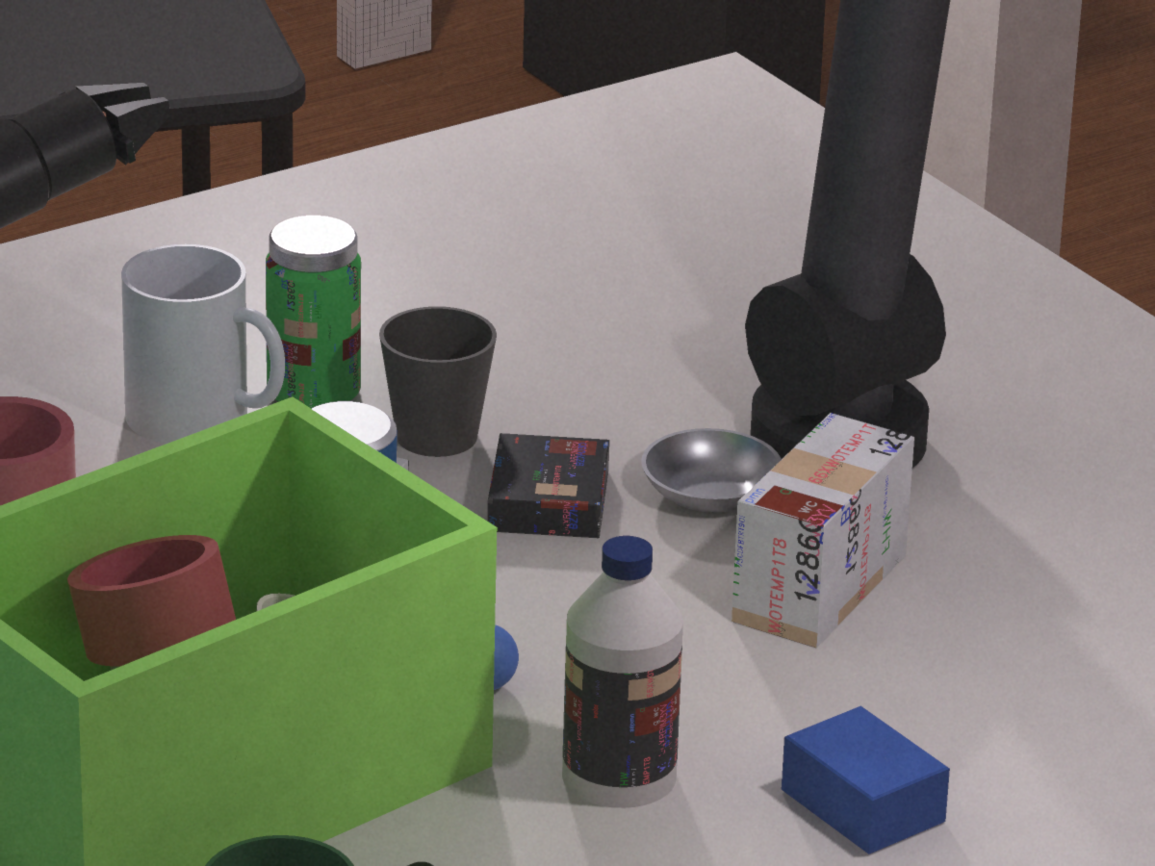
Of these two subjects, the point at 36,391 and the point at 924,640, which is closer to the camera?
the point at 924,640

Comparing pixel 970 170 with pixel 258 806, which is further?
pixel 970 170

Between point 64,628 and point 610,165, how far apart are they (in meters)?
0.878

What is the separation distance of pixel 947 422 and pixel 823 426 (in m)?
0.218

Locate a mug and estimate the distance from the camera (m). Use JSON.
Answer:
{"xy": [190, 342], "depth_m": 3.061}

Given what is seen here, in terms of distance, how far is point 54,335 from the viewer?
323.1 centimetres

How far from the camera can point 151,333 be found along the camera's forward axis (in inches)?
120.54

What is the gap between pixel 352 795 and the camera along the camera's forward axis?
269.5 centimetres

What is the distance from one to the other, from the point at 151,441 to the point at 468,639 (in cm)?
47.1

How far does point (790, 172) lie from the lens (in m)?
3.488

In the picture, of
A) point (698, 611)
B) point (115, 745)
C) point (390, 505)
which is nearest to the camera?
point (115, 745)

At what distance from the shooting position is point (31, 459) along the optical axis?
298.2 centimetres

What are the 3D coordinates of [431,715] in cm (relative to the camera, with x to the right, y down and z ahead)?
(-8.7, 16.9, 271.3)

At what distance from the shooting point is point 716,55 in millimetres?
4798

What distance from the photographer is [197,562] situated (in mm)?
2683

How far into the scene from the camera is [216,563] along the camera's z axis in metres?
2.693

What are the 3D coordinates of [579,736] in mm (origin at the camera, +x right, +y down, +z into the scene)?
(1, 182, 2720)

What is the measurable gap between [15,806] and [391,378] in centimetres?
56.3
